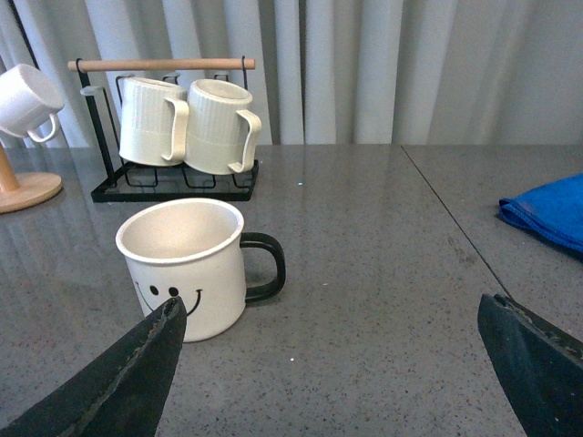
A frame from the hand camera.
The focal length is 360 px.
Figure out the distance from the fingertips to the blue cloth at (547, 214). (in centimetres) Just the number.
44.2

